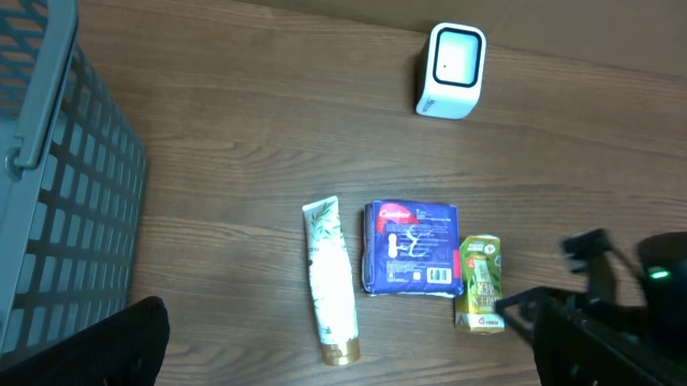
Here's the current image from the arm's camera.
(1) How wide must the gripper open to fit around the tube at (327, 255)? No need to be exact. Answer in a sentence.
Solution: The tube at (327, 255) measures 2 inches across.
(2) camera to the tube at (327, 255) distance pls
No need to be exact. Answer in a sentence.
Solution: Measured from the camera, the tube at (327, 255) is 18 inches away.
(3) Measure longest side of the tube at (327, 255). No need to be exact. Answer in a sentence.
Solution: The object referred to as the tube at (327, 255) is roughly 8 inches long.
